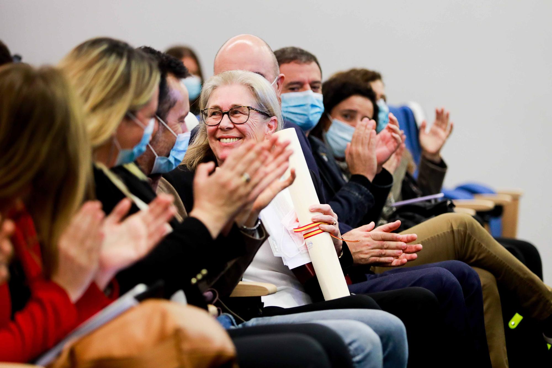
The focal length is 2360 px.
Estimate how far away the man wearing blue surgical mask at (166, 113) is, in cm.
462.4
